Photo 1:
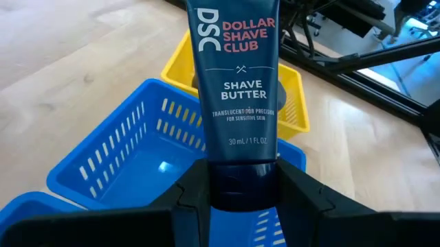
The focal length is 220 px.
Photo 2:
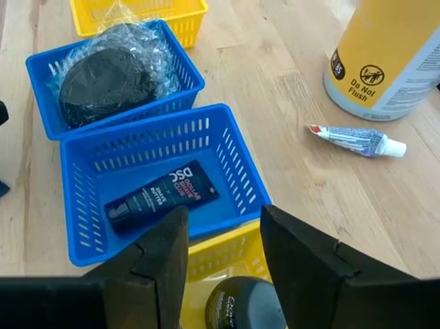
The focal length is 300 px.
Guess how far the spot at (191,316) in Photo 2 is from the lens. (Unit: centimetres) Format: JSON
{"answer_cm": 23.5}
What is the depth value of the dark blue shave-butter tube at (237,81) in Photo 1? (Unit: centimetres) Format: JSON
{"answer_cm": 9.0}
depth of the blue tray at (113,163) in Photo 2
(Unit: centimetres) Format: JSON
{"answer_cm": 28.0}
